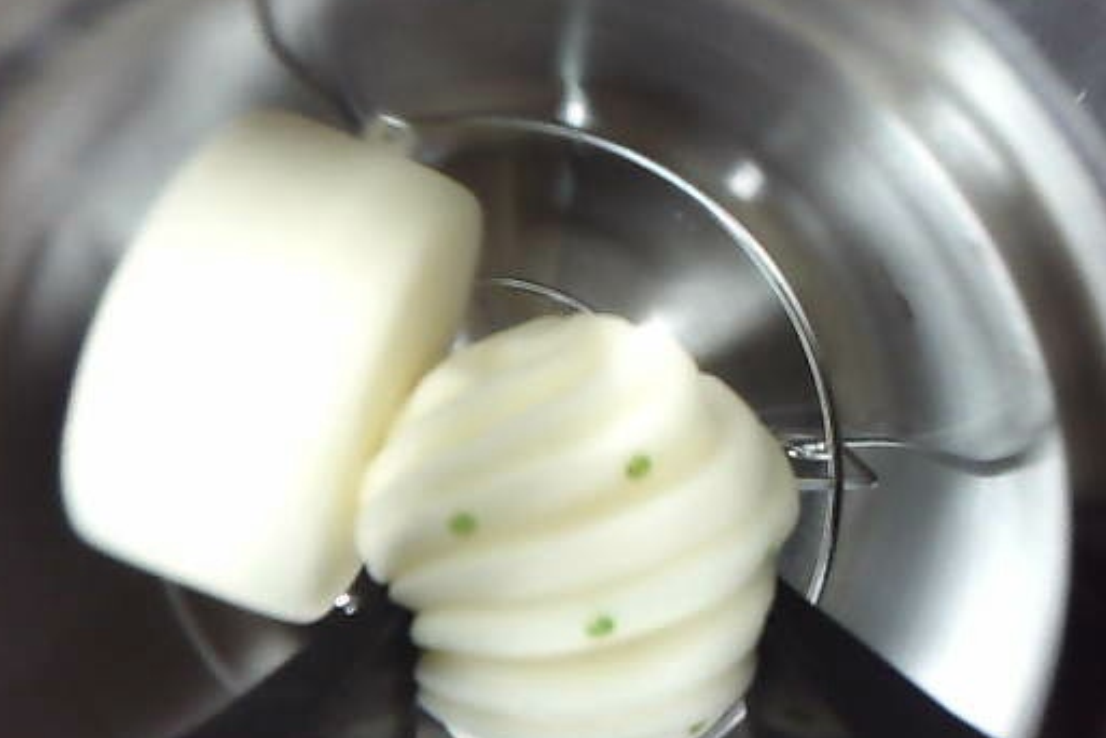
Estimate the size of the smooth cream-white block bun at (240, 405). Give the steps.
Actual size ≈ 6.2 cm
Opposite edges: (169, 577), (352, 139)
Apparent size = √((352 − 169)² + (577 − 139)²) = 475 px
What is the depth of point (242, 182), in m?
0.12
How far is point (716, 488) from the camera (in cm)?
11.0
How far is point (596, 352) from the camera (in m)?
0.11
